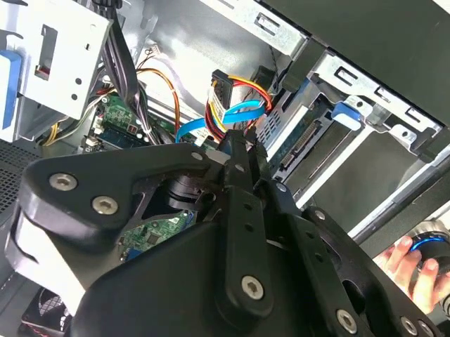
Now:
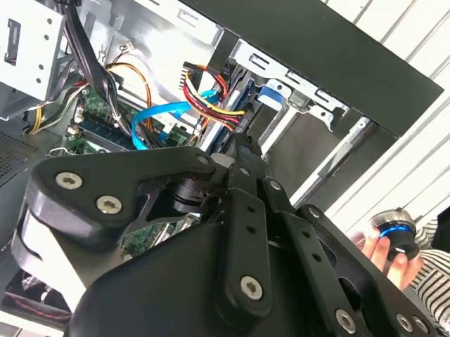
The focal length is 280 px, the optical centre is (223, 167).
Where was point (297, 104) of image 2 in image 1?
[371, 121]
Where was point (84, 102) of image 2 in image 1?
[104, 111]
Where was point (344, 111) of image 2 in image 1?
[436, 131]
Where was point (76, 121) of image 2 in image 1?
[96, 132]
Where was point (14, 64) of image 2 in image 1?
[46, 78]
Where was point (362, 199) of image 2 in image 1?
hidden
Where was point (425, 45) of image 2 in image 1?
out of view
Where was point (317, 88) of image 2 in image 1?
[409, 107]
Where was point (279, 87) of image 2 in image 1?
[359, 104]
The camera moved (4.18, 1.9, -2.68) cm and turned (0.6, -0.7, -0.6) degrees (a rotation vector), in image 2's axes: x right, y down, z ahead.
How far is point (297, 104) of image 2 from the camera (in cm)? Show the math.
Same point in image 1: (371, 121)
Lens distortion: small
Without the rotation = (371, 121) rotated by (-0.6, 0.7, 0.6) degrees = (376, 125)
Shift in x = 376 - 297 = 79 px
Pixels from centre = 376 - 223 = 153 px
Depth = (focal length * move right - pixels from centre * move ahead) / shift = (280 * 4.18 - 153 * (-2.68)) / 79 = (1170.4 - (-410.04)) / 79 = 1580.44 / 79 = 20.0 cm
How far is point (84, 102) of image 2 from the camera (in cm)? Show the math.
Same point in image 1: (104, 111)
Lens distortion: small
Without the rotation = (104, 111) rotated by (-0.6, 0.7, 0.6) degrees = (109, 113)
Shift in x = 109 - 84 = 25 px
Pixels from centre = 109 - 223 = -114 px
Depth = (focal length * move right - pixels from centre * move ahead) / shift = (280 * 4.18 - (-114) * (-2.68)) / 25 = (1170.4 - 305.52) / 25 = 864.88 / 25 = 34.6 cm
